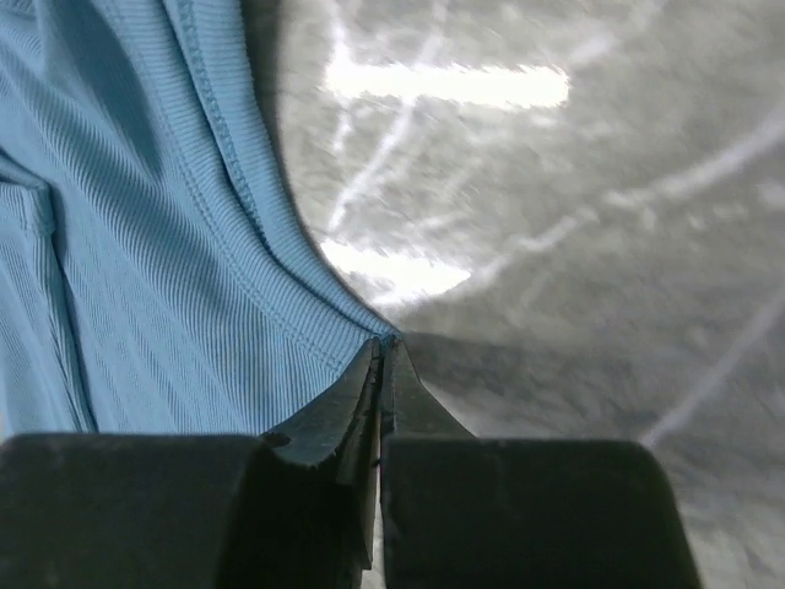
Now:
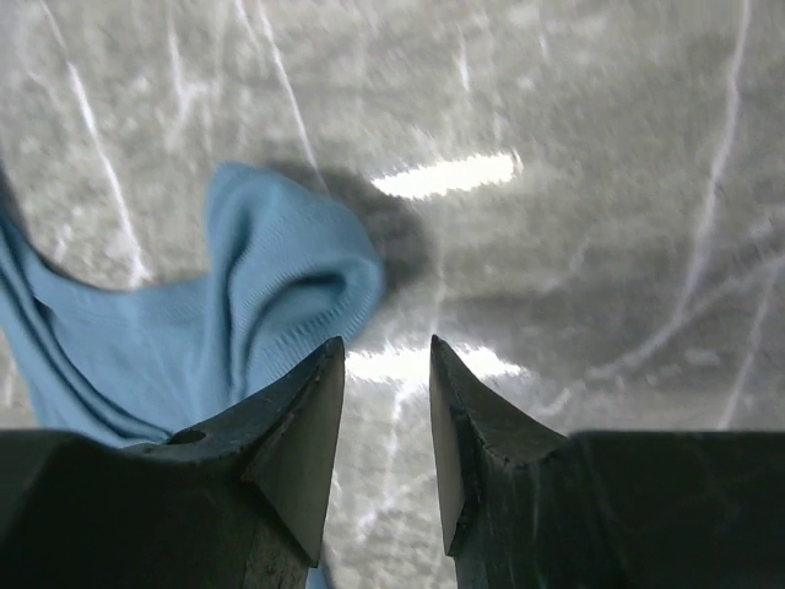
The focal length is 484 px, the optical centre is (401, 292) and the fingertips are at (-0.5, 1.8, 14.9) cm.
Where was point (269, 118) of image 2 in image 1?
out of view
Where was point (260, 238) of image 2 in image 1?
out of view
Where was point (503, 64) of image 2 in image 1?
out of view
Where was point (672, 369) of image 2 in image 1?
[730, 211]
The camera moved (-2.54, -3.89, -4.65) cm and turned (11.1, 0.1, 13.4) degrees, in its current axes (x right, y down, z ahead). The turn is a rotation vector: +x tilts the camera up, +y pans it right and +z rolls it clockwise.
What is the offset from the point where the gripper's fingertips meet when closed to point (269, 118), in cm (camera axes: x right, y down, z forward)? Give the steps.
Same point in image 1: out of view, so can't triangulate
Depth by eye: about 18.6 cm
Right of the camera = (x - centre x) * depth / focal length = (269 - 401) * 18.6 / 484 = -5.1 cm
Down from the camera = (y - centre y) * depth / focal length = (118 - 292) * 18.6 / 484 = -6.7 cm
Offset = (right, down, depth) - fingertips = (-5.1, -6.7, 18.6) - (-0.5, 1.8, 14.9) = (-4.6, -8.5, 3.7) cm
If I closed now, would that point be between the fingertips? no
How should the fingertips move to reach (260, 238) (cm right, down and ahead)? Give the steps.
Same point in image 1: out of view, so can't triangulate
Depth by eye: about 16.5 cm
Right of the camera = (x - centre x) * depth / focal length = (260 - 401) * 16.5 / 484 = -4.8 cm
Down from the camera = (y - centre y) * depth / focal length = (238 - 292) * 16.5 / 484 = -1.8 cm
Offset = (right, down, depth) - fingertips = (-4.8, -1.8, 16.5) - (-0.5, 1.8, 14.9) = (-4.3, -3.6, 1.6) cm
If I closed now, would that point be between the fingertips? no
